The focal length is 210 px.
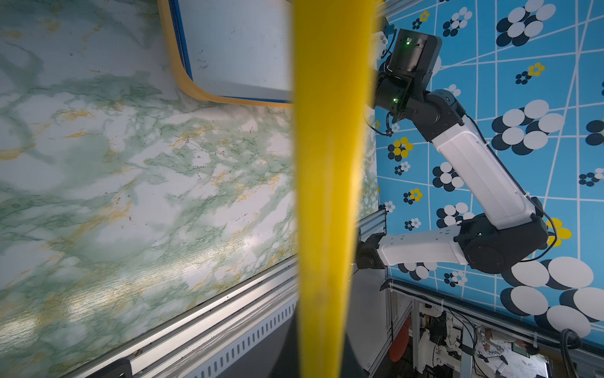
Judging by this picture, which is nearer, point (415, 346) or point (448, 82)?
point (448, 82)

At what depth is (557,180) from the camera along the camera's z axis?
565 millimetres

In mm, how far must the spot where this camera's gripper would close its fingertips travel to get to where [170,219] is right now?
324

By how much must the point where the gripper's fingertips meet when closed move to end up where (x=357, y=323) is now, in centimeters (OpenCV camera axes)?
(16.1, 43.5, 65.7)

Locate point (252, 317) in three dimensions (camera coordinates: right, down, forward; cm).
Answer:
(-12.3, 27.3, 43.9)

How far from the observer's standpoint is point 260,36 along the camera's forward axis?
42.4 centimetres

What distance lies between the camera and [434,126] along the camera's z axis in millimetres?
345

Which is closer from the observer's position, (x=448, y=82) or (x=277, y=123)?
(x=277, y=123)

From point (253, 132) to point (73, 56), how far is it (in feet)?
0.831

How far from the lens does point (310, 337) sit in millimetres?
63

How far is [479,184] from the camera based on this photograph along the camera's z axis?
0.338 meters

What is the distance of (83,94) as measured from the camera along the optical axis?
260 mm

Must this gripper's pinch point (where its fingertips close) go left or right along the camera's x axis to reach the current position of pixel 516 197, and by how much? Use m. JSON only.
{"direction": "right", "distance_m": 0.305}

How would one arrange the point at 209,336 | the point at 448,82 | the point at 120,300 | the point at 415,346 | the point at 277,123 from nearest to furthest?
the point at 120,300, the point at 209,336, the point at 277,123, the point at 448,82, the point at 415,346

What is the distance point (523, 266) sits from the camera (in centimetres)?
62.6

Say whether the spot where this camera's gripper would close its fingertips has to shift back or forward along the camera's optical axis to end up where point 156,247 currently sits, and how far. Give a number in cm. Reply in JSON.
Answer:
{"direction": "forward", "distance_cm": 22.3}

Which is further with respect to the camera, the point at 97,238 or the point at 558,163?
the point at 558,163

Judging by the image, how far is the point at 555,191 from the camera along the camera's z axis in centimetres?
57.0

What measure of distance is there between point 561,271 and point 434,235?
47.0cm

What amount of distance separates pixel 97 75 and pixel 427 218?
3.004ft

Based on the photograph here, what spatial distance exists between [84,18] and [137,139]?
0.463 feet

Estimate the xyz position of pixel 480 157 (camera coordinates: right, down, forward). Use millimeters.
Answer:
(259, -29, 327)

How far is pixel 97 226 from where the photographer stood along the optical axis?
0.891 ft

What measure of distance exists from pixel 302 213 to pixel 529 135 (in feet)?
2.687

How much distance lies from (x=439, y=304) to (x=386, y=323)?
0.273m

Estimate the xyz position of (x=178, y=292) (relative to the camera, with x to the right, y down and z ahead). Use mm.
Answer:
(-215, 173, 340)

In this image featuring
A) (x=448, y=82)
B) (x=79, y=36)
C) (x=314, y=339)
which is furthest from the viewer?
(x=448, y=82)
